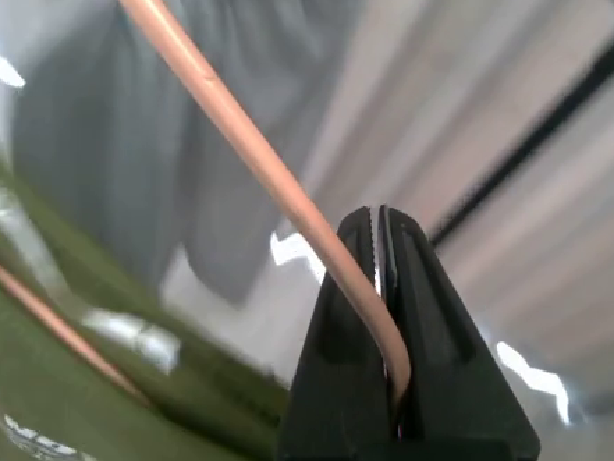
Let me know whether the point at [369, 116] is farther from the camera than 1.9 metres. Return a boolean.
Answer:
false
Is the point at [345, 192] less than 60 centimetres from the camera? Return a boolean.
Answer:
false
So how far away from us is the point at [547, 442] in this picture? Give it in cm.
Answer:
Somewhere near 147.2 centimetres.
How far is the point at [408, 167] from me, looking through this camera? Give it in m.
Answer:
Somewhere near 1.187 metres.
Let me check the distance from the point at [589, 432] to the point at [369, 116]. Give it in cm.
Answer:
That's roughly 121.8 centimetres.
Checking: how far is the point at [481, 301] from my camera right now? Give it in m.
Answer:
Estimated at 1.426 metres.
